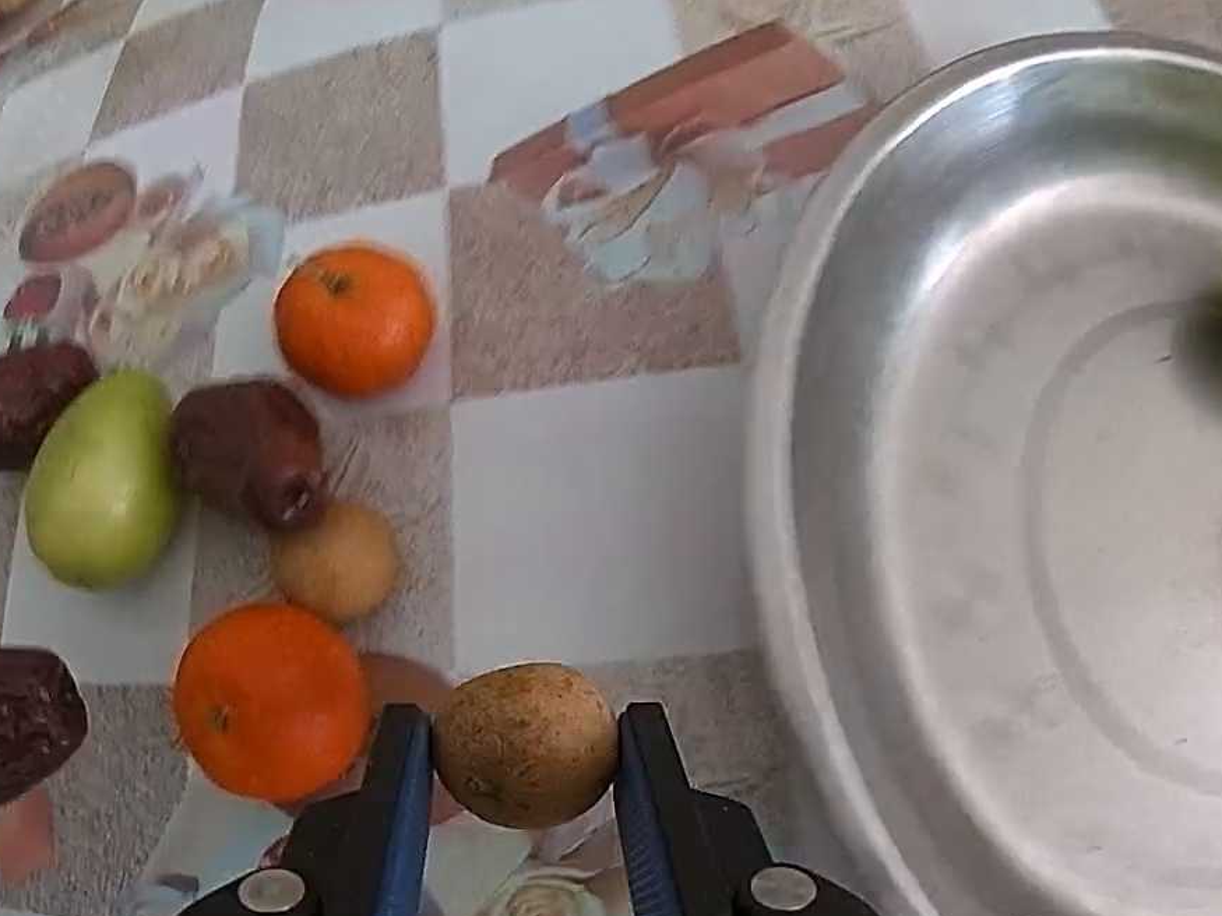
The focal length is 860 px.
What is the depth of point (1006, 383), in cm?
16.0
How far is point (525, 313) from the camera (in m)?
0.194
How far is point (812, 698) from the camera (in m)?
0.124
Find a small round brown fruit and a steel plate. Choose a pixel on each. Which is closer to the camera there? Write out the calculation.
Small round brown fruit: pixel (528, 737), depth ≈ 11.4 cm
Steel plate: pixel (1071, 682), depth ≈ 14.0 cm
Compare the depths: 11.4 < 14.0
Closer: small round brown fruit
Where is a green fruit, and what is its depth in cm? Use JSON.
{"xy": [101, 504], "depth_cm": 17.1}
